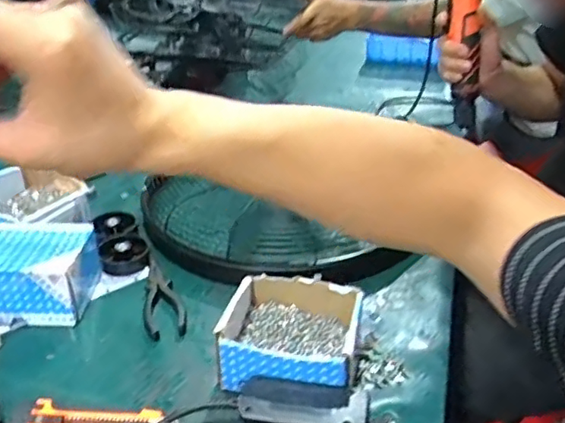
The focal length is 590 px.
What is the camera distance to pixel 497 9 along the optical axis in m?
1.26

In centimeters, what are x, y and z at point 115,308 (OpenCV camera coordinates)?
(-19.6, 11.3, 68.9)

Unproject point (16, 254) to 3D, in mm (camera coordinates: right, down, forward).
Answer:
(-305, 49, 676)

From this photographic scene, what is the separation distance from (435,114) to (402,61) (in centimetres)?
27.2

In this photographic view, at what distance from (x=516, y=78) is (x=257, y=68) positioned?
1.997ft

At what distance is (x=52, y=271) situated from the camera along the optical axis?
66.1 centimetres

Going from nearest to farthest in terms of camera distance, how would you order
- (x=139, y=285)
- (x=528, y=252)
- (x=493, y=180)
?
(x=528, y=252)
(x=493, y=180)
(x=139, y=285)

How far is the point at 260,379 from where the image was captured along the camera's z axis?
0.57 m

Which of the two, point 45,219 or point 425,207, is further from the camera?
point 45,219

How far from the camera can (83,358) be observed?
24.90 inches

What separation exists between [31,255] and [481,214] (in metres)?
0.52

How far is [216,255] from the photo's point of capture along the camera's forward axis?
2.502ft

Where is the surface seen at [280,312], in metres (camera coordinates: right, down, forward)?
(-0.002, 0.112, 0.650)

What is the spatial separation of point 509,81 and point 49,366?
0.74m

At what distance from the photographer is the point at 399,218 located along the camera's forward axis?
392 millimetres

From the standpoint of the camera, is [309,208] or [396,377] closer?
[309,208]

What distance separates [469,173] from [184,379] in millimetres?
382

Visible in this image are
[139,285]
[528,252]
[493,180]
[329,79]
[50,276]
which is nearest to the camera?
[528,252]

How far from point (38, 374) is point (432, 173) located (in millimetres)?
468

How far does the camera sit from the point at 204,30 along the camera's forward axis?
51.34 inches

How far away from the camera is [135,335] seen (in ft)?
2.16

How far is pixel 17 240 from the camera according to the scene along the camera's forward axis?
697mm

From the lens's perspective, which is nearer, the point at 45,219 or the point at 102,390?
the point at 102,390
